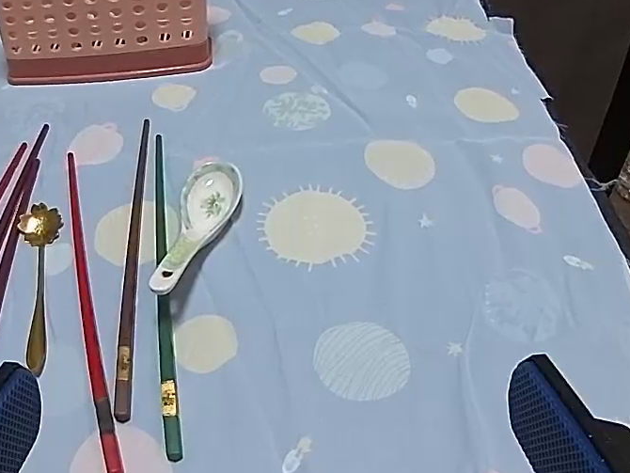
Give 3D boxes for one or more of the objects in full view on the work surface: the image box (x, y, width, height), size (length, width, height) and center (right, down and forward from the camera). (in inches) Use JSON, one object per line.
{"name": "white ceramic spoon", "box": [149, 161, 94, 133], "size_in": [4.5, 1.3, 1.1], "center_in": [-2.9, -0.3, 12.9]}

